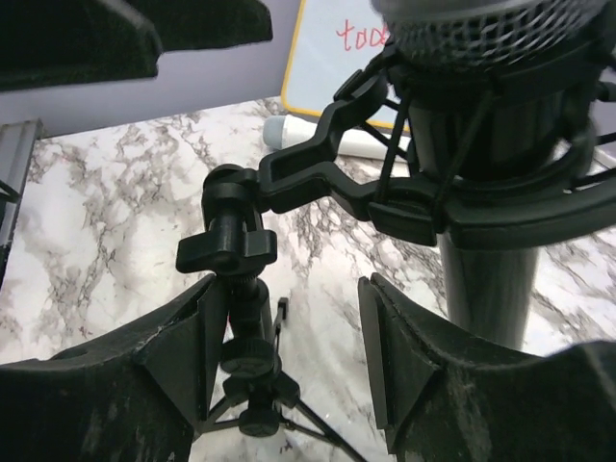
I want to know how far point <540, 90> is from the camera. 10.5 centimetres
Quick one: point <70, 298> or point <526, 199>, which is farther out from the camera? Point <70, 298>
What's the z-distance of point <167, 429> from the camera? 8.7 centimetres
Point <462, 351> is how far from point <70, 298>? 37.4 centimetres
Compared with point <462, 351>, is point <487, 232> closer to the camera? No
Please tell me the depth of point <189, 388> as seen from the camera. 10.1 centimetres
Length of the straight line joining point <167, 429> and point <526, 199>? 11.8 centimetres
